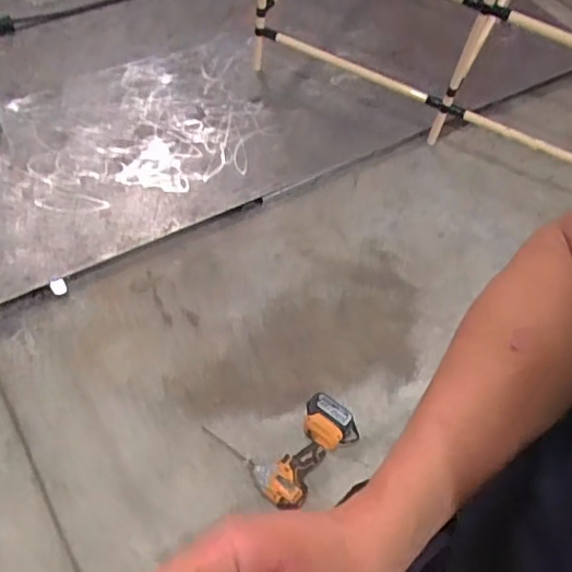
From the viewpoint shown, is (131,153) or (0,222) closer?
(0,222)

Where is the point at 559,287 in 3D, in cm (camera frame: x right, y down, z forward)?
(16.9, 0.1, 36.8)

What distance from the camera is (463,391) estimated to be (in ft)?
1.191

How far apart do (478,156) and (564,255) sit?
184.7 cm

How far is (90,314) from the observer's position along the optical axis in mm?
1630

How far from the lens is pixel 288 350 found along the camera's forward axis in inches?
63.54

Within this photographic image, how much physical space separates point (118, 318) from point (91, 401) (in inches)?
9.33

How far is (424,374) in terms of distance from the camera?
5.039 ft

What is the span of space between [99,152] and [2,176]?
30.4 cm

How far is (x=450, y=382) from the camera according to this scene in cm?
36.9

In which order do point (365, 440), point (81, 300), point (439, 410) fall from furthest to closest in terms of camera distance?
point (81, 300) → point (365, 440) → point (439, 410)

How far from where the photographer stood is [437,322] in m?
1.589

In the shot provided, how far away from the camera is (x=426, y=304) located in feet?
5.402

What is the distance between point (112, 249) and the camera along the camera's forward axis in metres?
1.758

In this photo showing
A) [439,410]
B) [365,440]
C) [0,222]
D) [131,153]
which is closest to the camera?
[439,410]

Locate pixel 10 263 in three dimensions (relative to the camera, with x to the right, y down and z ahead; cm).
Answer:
(-76.4, -6.3, 174.2)

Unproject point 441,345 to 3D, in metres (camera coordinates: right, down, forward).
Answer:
(0.403, 0.154, 1.561)

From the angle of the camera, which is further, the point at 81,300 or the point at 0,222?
the point at 0,222

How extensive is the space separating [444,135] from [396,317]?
31.76 inches

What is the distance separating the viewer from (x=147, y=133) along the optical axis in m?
2.103

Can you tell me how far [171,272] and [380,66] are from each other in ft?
3.971

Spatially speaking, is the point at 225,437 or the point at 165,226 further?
the point at 165,226

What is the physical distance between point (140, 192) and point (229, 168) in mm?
284
